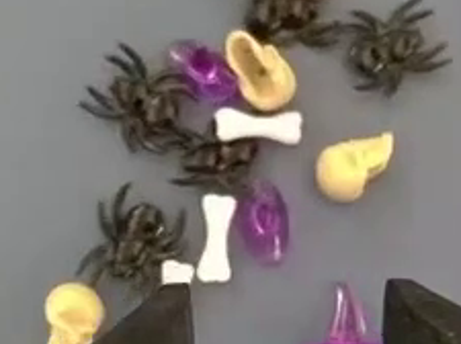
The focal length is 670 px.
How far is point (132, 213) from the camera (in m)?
0.190
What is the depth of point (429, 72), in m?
0.197
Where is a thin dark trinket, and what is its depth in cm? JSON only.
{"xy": [390, 54], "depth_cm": 19.5}
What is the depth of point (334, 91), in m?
0.196
